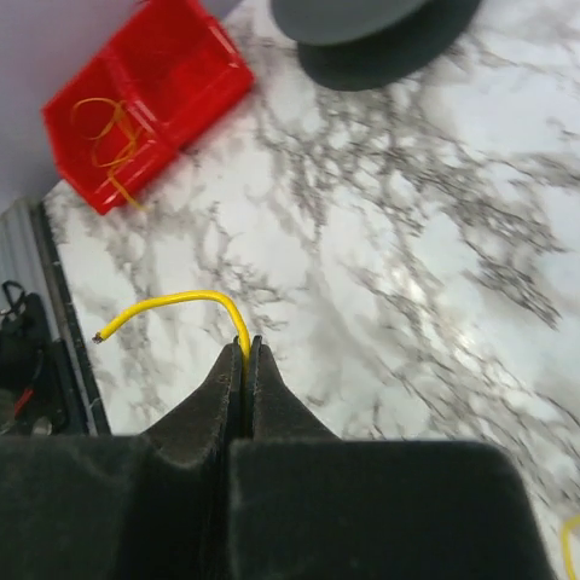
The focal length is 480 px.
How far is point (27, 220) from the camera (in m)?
0.693
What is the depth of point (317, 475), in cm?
3.3
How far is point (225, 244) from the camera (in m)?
0.490
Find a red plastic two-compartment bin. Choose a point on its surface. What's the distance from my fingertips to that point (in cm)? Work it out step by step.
Where the fingertips would meet: at (249, 355), depth ≈ 14.9 cm
Red plastic two-compartment bin: at (175, 71), depth ≈ 63.0 cm
Ahead = object depth - fingertip depth = 63.0 - 14.9 = 48.1 cm
Right of the fingertips ≈ -11.8 cm
Down from the fingertips ≈ -31.4 cm
Straight-line distance = sqrt(ahead^2 + right^2 + down^2) = sqrt(48.1^2 + (-11.8)^2 + (-31.4)^2) = 58.6 cm
